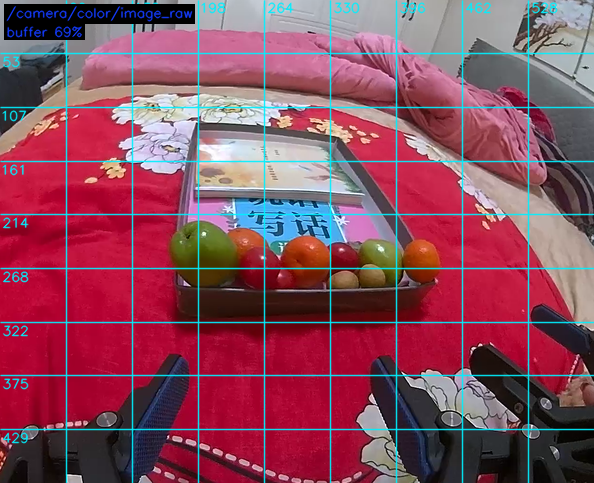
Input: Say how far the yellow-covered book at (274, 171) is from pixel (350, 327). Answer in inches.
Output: 8.4 inches
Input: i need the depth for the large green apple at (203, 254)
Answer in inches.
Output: 6.9 inches
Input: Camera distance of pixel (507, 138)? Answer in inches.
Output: 25.9 inches
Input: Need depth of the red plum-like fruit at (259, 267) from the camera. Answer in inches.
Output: 7.5 inches
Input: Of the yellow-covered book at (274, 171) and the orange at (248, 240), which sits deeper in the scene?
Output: the yellow-covered book
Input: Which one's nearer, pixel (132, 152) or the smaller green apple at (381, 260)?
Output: the smaller green apple at (381, 260)
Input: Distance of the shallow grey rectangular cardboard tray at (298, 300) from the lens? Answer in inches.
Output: 8.4 inches
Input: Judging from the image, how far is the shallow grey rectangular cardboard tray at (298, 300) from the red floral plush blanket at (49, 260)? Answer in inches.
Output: 9.2 inches
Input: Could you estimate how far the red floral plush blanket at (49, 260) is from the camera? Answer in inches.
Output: 7.9 inches
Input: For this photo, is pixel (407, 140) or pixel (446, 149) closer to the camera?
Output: pixel (407, 140)
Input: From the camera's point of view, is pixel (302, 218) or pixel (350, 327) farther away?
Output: pixel (302, 218)
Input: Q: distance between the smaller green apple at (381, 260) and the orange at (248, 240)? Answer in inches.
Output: 4.5 inches
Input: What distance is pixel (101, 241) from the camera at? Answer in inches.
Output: 9.5 inches
